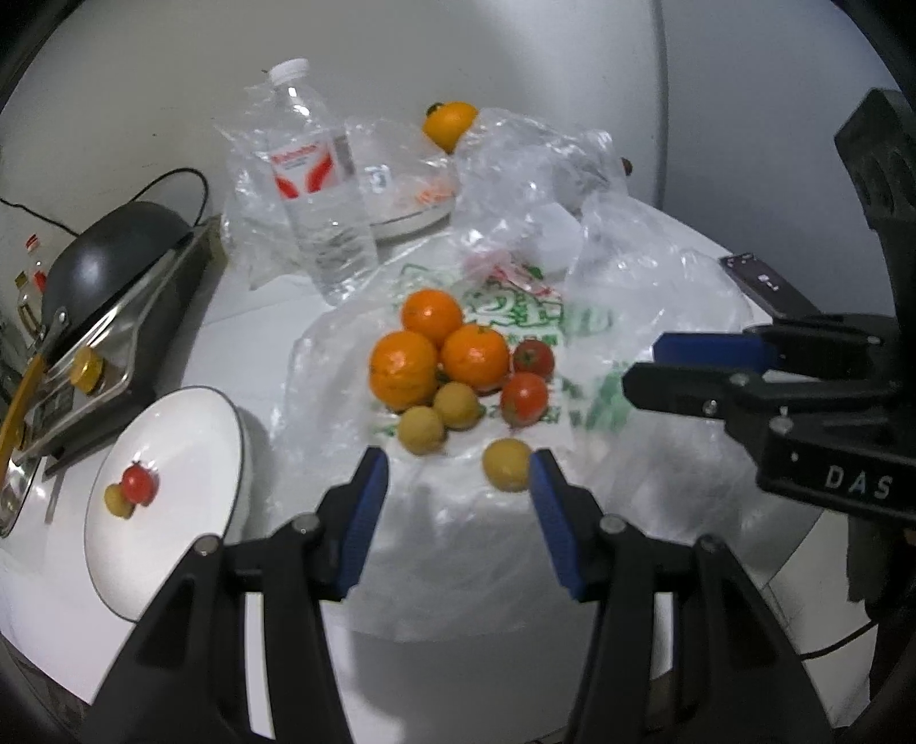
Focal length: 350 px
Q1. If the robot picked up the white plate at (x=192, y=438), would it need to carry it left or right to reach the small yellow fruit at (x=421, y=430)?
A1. Right.

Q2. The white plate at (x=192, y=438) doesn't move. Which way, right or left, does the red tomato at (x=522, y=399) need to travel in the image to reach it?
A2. Left.

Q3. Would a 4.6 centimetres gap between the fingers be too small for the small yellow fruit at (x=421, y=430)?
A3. No.

